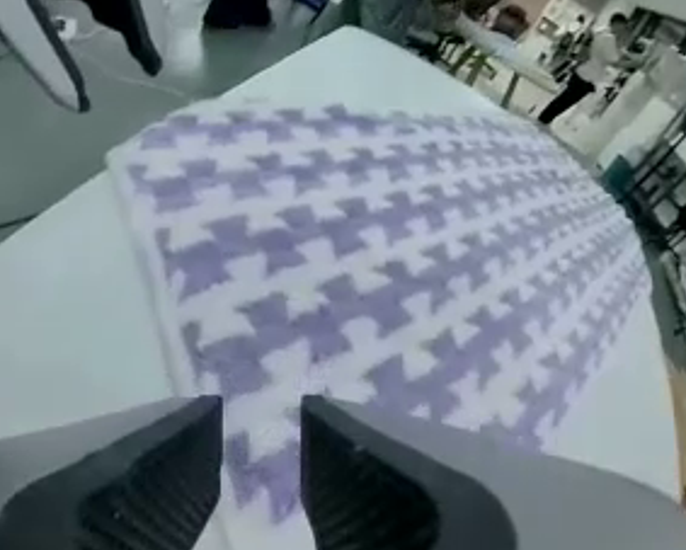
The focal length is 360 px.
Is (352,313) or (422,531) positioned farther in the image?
(352,313)

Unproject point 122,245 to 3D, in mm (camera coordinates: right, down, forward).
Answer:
(-107, -12, 157)

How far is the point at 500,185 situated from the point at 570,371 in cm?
18.2

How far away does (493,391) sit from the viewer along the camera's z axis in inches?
8.51

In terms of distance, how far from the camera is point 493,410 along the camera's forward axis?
20.9cm

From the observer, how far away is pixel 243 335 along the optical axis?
0.17m

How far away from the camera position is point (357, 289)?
209mm

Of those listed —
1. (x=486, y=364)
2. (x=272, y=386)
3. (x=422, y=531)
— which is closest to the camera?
(x=422, y=531)

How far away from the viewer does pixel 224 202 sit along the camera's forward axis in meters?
0.20

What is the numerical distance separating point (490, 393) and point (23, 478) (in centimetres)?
22.0

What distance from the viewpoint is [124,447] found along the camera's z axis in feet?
0.22

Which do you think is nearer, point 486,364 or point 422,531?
point 422,531

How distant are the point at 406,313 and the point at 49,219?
0.657 feet

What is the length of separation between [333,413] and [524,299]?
222 millimetres

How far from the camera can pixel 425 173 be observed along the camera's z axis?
0.30 m

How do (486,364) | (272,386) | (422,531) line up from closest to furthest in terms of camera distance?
(422,531), (272,386), (486,364)

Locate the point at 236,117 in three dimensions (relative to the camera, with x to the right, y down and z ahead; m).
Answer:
(-0.075, -0.116, 0.244)

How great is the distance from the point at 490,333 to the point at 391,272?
7.7cm

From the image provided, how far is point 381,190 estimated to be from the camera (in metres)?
0.27

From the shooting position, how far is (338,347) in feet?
0.61

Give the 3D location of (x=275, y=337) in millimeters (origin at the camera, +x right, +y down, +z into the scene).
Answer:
(-31, 30, 172)

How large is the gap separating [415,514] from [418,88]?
0.43 m
